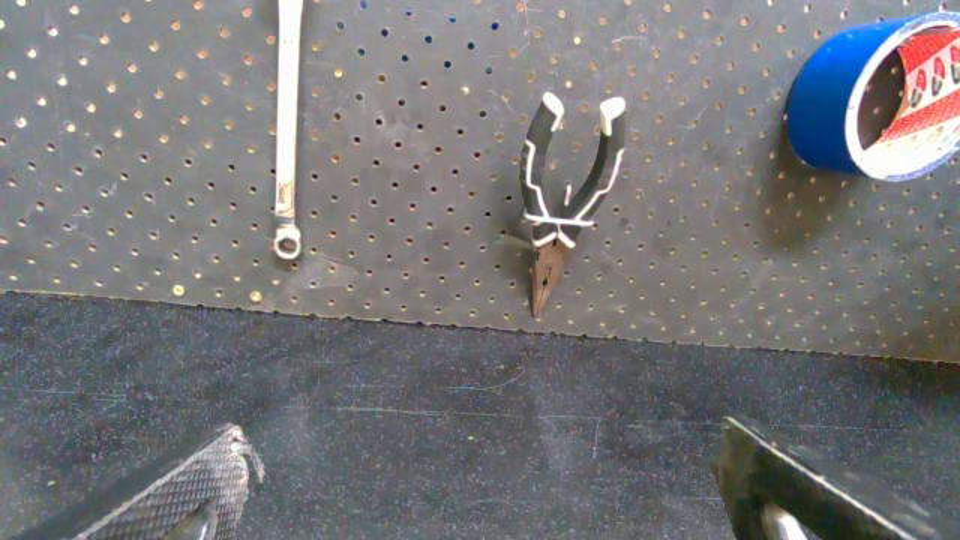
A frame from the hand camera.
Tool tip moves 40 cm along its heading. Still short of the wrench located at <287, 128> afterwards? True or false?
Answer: False.
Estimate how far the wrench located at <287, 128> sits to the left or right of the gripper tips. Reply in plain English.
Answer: Approximately 12.3 cm left.
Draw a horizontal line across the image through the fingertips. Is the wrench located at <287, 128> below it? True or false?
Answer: False.
